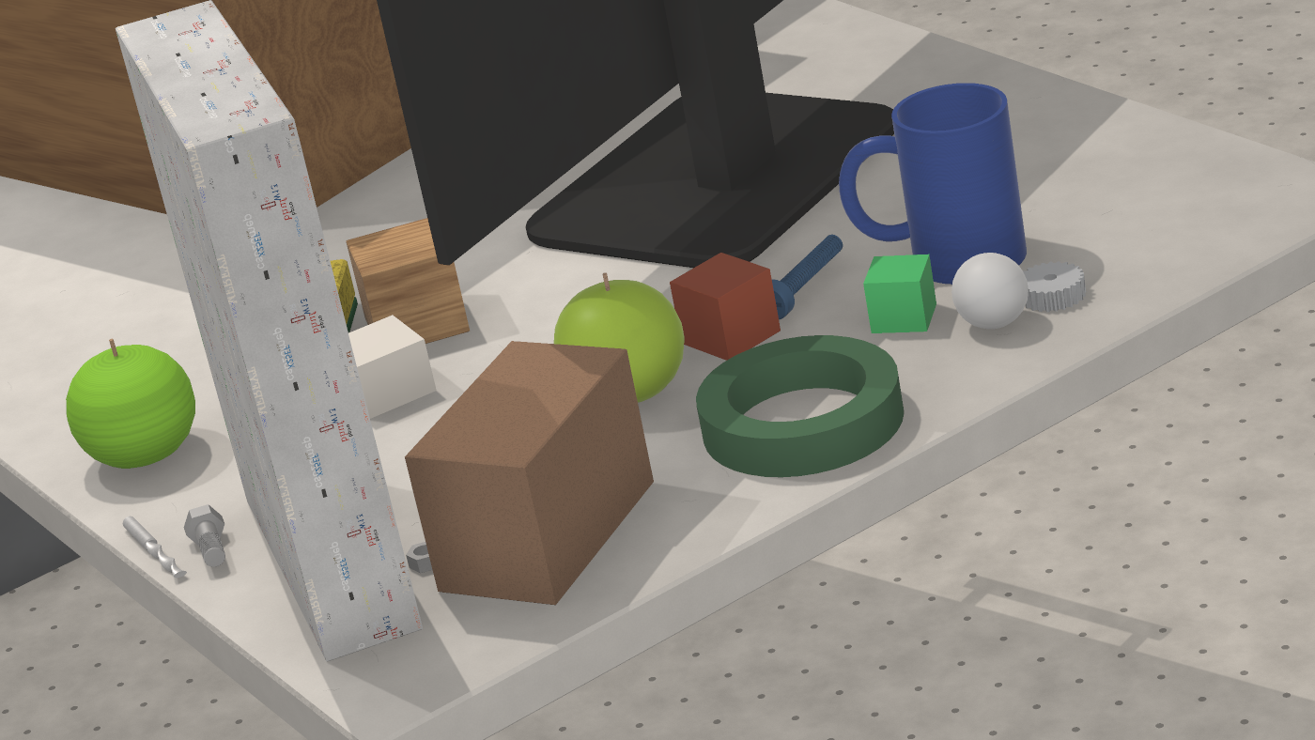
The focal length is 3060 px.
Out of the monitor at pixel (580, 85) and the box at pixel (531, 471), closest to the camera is the box.
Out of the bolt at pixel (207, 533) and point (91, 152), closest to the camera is the bolt at pixel (207, 533).
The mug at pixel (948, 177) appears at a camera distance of 1.7m.
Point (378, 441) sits 1.7m from the camera.
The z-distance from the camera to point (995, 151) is 1.7m.
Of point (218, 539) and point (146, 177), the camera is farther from point (146, 177).
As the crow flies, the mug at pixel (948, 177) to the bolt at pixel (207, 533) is 0.5m.
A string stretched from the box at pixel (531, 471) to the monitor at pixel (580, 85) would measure 0.4m.
